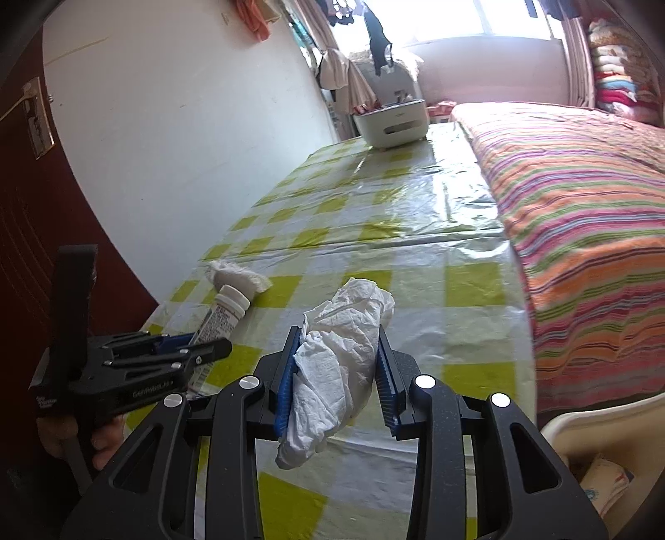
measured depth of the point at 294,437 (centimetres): 7.3
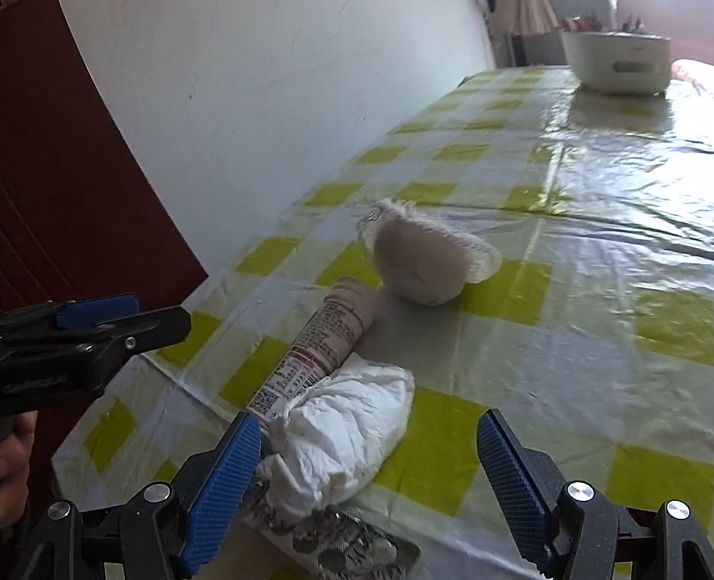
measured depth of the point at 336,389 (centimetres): 16.0
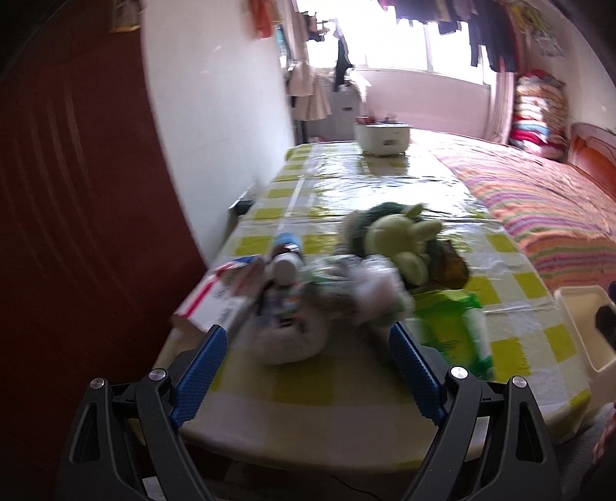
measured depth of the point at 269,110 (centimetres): 111.7
